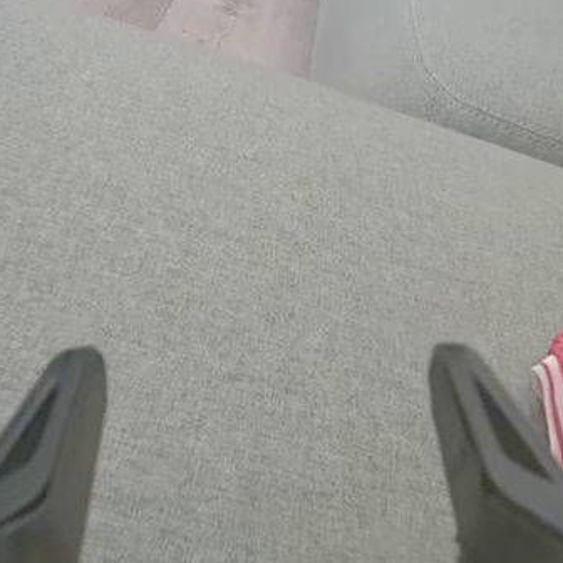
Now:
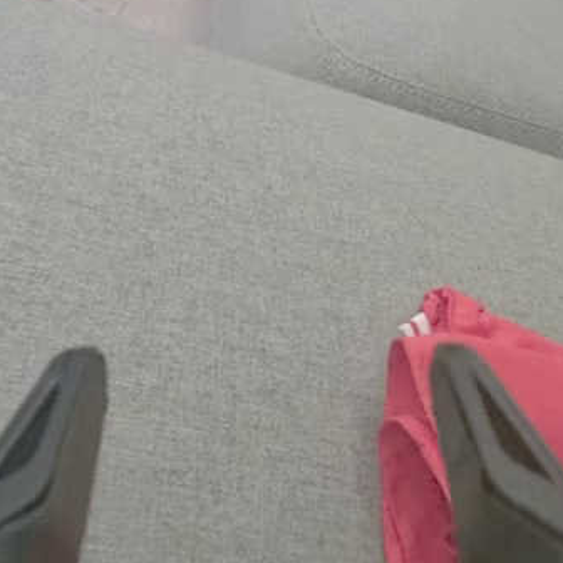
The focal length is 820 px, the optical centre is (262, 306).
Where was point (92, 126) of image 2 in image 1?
[233, 161]
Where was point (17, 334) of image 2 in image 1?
[177, 355]
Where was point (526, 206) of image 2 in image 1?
out of view
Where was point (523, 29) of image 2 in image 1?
out of view
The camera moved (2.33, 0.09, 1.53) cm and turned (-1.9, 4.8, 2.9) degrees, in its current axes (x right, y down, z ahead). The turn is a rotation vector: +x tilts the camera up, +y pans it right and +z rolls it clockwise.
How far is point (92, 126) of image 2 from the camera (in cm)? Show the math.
Same point in image 1: (233, 161)
Lens distortion: small
With the camera's turn undone = (233, 161) rotated by (1.9, -4.8, -2.9) degrees = (155, 135)
Disparity in x = 155 - 92 = 63 px
Pixels from centre = 155 - 262 = -107 px
Depth = (focal length · move right - pixels from centre · move ahead) / disparity = (820 · 2.33 - (-107) · 1.53) / 63 = (1910.6 - (-163.71)) / 63 = 2074.31 / 63 = 32.9 cm
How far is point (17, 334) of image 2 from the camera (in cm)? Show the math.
Same point in image 1: (177, 355)
Lens distortion: small
With the camera's turn undone = (177, 355) rotated by (1.9, -4.8, -2.9) degrees = (109, 334)
Disparity in x = 109 - 17 = 92 px
Pixels from centre = 109 - 262 = -153 px
Depth = (focal length · move right - pixels from centre · move ahead) / disparity = (820 · 2.33 - (-153) · 1.53) / 92 = (1910.6 - (-234.09)) / 92 = 2144.69 / 92 = 23.3 cm
